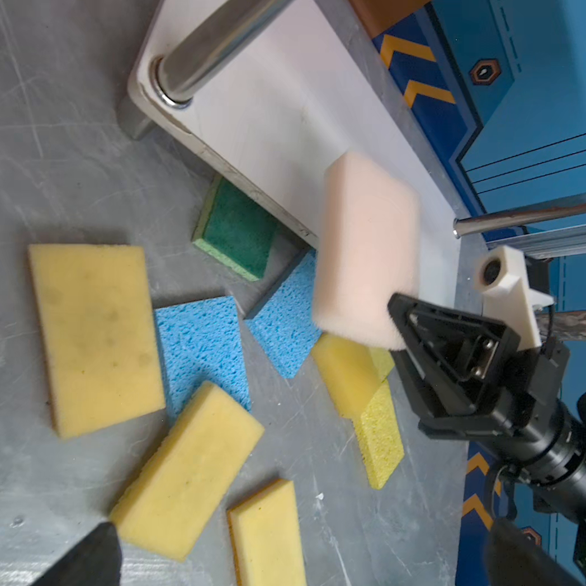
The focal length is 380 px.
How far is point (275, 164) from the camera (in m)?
0.311
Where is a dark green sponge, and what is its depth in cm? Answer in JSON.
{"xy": [237, 226], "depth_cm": 33.8}
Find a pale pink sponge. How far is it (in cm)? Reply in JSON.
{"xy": [368, 244], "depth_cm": 23.9}
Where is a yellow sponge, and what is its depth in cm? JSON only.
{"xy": [167, 505], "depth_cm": 27.7}
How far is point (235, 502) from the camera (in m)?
0.359
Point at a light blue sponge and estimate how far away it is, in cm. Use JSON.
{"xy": [279, 321], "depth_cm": 38.0}
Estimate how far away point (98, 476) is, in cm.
26.9
